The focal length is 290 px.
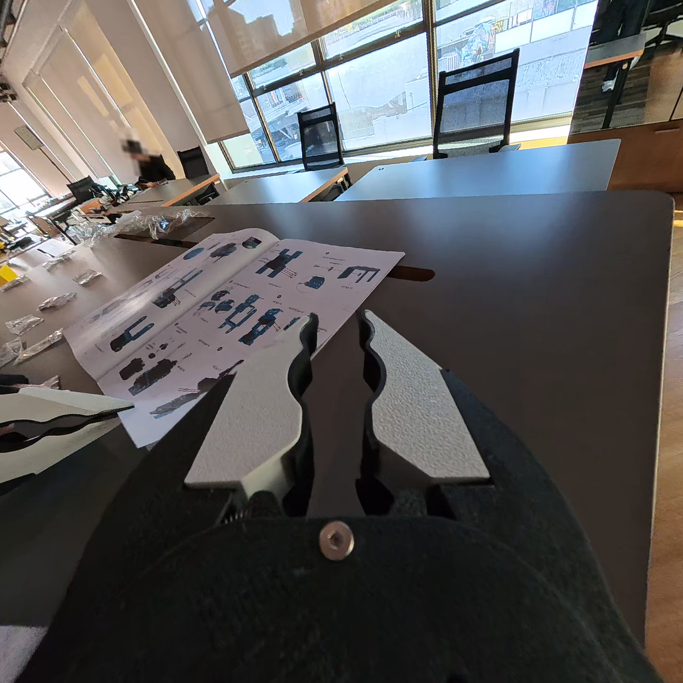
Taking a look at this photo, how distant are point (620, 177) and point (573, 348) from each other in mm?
2696

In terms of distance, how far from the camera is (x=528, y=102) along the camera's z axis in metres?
2.427

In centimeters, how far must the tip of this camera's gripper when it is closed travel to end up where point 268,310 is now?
16.9

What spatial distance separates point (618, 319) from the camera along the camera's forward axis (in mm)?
183

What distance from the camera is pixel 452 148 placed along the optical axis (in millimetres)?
1891

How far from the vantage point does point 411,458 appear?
0.068 m

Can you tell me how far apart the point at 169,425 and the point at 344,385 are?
0.472ft

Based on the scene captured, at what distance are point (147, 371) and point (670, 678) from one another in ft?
4.030

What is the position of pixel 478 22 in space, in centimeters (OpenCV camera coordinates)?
(108.0, -251.6, 226.3)

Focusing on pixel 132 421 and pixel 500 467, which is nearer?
pixel 500 467

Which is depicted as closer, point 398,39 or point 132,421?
point 132,421

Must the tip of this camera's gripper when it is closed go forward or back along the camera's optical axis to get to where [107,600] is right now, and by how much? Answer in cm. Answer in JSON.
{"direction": "back", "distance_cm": 10.7}

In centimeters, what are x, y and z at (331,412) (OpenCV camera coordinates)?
(-0.7, 4.8, 19.4)

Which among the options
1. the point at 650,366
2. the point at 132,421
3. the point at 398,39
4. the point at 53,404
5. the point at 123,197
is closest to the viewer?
the point at 650,366

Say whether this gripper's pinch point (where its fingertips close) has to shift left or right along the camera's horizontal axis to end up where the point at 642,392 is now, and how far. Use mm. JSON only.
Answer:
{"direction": "right", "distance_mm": 159}

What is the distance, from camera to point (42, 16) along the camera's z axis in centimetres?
440.8

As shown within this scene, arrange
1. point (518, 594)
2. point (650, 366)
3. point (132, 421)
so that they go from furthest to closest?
point (132, 421)
point (650, 366)
point (518, 594)

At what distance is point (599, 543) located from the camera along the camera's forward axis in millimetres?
115

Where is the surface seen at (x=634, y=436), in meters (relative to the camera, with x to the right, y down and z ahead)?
(0.140, 0.045, 0.137)

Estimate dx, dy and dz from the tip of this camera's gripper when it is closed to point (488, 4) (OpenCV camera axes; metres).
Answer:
(1.116, -2.544, 2.018)

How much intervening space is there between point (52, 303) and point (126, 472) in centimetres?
50.7

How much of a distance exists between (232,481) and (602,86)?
2.780 m

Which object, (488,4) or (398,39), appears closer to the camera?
(488,4)

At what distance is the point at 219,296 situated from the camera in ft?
1.155

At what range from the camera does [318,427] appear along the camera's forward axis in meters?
0.189

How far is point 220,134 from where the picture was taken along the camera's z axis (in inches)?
173.45

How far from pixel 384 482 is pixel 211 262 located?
42.0 cm
